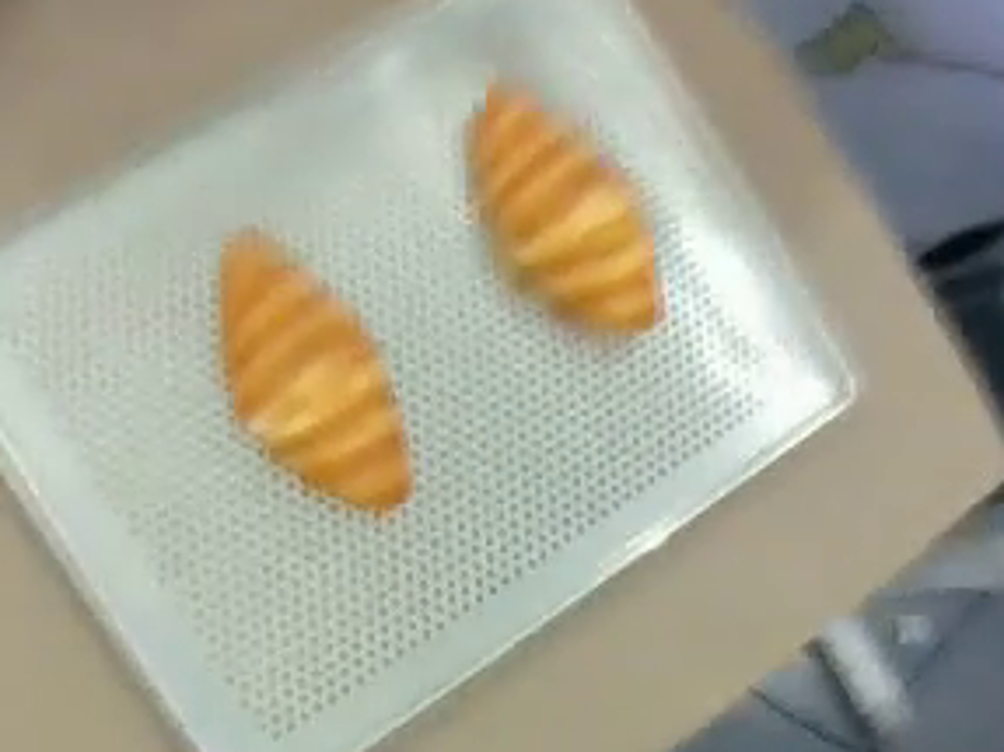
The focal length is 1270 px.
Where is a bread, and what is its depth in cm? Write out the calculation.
Position in the image: (313, 389)
Edges: (221, 295), (412, 485)
Apparent size = sqrt((412 - 221)^2 + (485 - 295)^2) = 269 px
Actual size: about 12.8 cm
Depth = focal length * actual size / apparent size = 1270 * 12.8 / 269 = 60.4 cm
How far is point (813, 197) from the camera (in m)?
0.706
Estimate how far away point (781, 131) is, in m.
0.705
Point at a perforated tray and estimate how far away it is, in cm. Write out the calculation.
Position in the image: (295, 624)
Edges: (234, 107), (555, 612)
Apparent size = sqrt((555 - 234)^2 + (612 - 107)^2) = 598 px
Actual size: about 30.6 cm
Depth = focal length * actual size / apparent size = 1270 * 30.6 / 598 = 65.0 cm
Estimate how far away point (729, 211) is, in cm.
68.7
